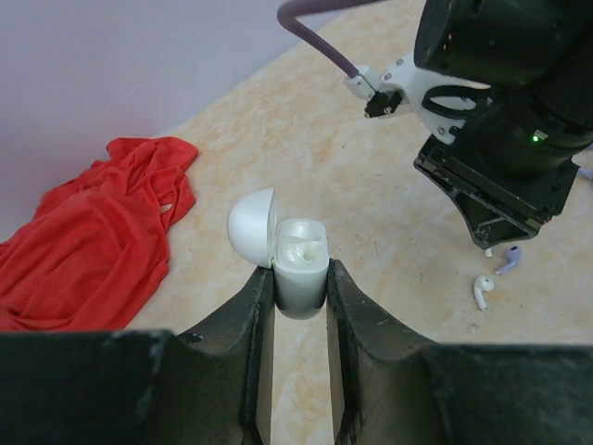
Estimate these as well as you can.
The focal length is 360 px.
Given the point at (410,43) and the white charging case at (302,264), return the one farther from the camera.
the point at (410,43)
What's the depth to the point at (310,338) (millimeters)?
about 361 millimeters
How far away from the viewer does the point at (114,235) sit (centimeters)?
about 44.7 centimeters
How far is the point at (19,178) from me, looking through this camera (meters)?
about 0.543 meters
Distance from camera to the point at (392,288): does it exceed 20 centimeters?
yes
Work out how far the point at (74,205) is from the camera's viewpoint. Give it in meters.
about 0.436 meters
